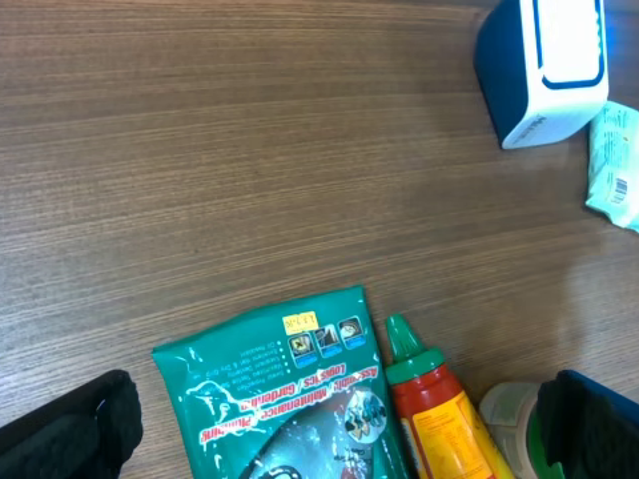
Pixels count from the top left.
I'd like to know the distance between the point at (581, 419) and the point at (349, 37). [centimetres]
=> 35.5 centimetres
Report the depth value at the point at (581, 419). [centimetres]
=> 8.1 centimetres
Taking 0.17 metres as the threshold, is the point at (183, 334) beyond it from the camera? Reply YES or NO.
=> YES
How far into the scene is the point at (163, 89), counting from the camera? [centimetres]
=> 31.7 centimetres
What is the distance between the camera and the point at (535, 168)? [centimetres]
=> 38.3 centimetres
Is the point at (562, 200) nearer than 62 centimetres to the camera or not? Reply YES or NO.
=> YES
